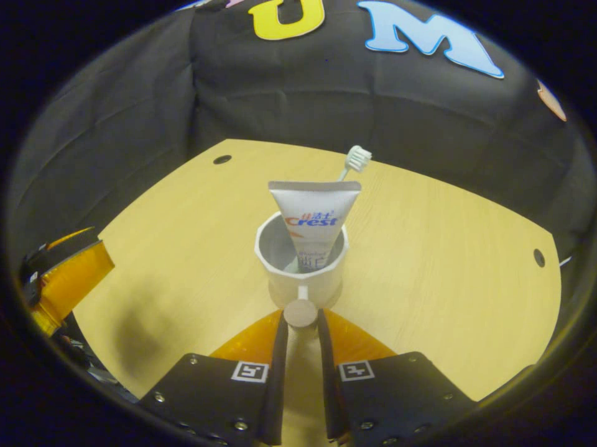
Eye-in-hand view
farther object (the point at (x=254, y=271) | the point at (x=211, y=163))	The point at (x=211, y=163)
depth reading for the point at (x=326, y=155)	0.517 m
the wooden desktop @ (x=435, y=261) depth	0.280 m
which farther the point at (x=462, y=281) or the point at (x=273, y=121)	The point at (x=273, y=121)
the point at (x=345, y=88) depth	0.373 m
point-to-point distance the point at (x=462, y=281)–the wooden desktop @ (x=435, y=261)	0.072 m
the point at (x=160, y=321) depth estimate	0.255 m
